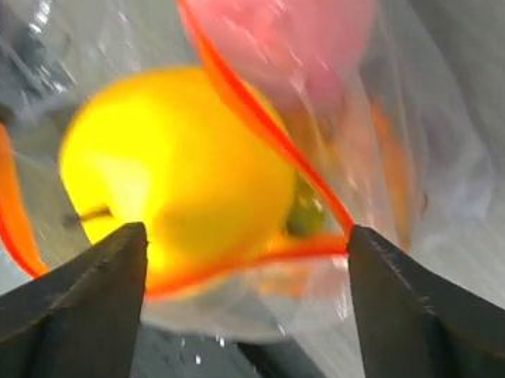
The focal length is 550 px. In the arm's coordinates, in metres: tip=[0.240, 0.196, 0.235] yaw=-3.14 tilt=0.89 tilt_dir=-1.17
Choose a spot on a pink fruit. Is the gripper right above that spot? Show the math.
Pink fruit: at (289, 24)
Spot straight below the gripper: (285, 222)
Gap right in the image ≈ -0.010 m
Gap up in the image ≈ 0.066 m
Image right, in the arm's axes = (cos(yaw), sin(yaw)) = (cos(-3.14), sin(-3.14)) = (-1.000, -0.002)
Image up, in the arm's axes = (-sin(yaw), cos(yaw)) = (0.002, -1.000)
Move = gap right * image right + gap up * image up = -0.010 * (-1.000, -0.002) + 0.066 * (0.002, -1.000) = (0.010, -0.066) m
New position = tip + move = (0.240, 0.196) + (0.010, -0.066) = (0.250, 0.130) m
Distance to move = sqrt(0.010^2 + (-0.066)^2) = 0.067 m
Lined up (within 0.02 m)? 0.067 >= 0.02, so no
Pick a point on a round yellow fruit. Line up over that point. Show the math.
Round yellow fruit: at (158, 154)
Spot straight below the gripper: (285, 222)
Gap right in the image ≈ -0.030 m
Gap up in the image ≈ 0.021 m
Image right, in the arm's axes = (cos(yaw), sin(yaw)) = (cos(-3.14), sin(-3.14)) = (-1.000, -0.002)
Image up, in the arm's axes = (-sin(yaw), cos(yaw)) = (0.002, -1.000)
Move = gap right * image right + gap up * image up = -0.030 * (-1.000, -0.002) + 0.021 * (0.002, -1.000) = (0.030, -0.021) m
New position = tip + move = (0.240, 0.196) + (0.030, -0.021) = (0.270, 0.175) m
Distance to move = sqrt(0.030^2 + (-0.021)^2) = 0.037 m
Already lined up (within 0.02 m)? 0.037 >= 0.02, so no
